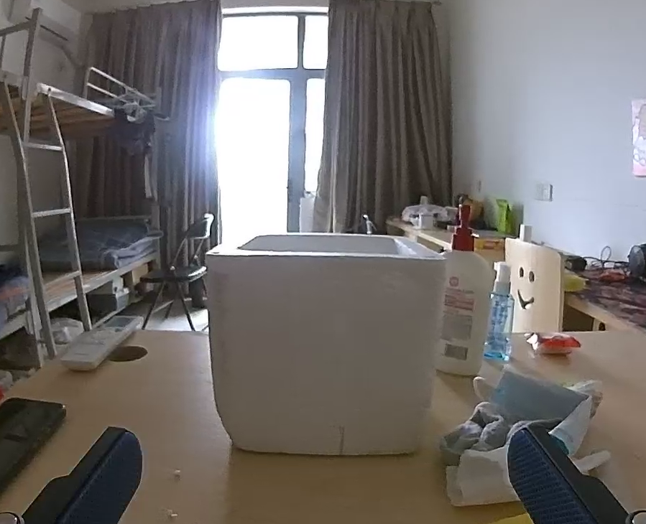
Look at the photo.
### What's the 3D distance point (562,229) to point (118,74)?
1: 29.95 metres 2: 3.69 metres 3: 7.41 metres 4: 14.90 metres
2

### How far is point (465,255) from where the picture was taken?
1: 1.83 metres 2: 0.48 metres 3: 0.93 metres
2

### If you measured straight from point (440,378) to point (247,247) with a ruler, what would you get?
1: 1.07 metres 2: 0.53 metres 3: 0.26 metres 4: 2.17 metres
3

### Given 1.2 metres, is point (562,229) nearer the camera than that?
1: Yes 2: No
2

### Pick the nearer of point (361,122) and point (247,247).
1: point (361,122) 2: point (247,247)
2

